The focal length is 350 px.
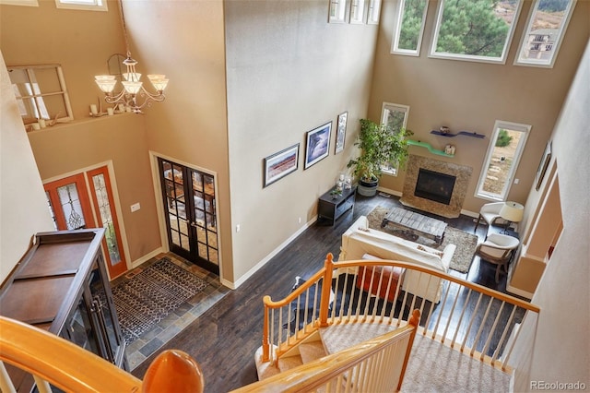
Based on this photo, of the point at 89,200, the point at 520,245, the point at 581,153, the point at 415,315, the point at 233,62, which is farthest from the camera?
the point at 520,245

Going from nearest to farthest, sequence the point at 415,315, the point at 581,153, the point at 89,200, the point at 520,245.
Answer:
the point at 415,315 < the point at 581,153 < the point at 89,200 < the point at 520,245

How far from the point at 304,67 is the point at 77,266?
4.58 metres

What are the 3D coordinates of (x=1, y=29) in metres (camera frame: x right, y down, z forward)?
(-3.39, -1.93, 4.09)

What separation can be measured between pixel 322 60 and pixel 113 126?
12.2ft

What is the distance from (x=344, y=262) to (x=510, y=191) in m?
6.28

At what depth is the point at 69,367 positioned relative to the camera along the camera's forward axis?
2.16ft

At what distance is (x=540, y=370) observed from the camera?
8.36ft

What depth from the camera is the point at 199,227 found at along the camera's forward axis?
6.26m

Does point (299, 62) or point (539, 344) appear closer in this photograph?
point (539, 344)

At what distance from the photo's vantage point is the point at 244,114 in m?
5.15

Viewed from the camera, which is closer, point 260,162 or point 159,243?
point 260,162

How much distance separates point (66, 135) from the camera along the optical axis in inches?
194

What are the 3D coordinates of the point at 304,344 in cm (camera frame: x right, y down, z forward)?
(11, 168, 401)

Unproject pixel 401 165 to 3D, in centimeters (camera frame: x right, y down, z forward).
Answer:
(266, -77, 883)

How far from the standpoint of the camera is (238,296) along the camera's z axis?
6000 millimetres

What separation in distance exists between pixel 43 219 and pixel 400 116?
7819mm

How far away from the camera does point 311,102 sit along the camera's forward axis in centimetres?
662

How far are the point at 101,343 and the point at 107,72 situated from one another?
3804 millimetres

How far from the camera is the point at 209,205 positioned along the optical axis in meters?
5.87

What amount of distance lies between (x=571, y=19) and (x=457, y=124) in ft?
8.76

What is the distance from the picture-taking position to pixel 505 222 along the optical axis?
788cm

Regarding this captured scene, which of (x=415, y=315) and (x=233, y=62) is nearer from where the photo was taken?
(x=415, y=315)
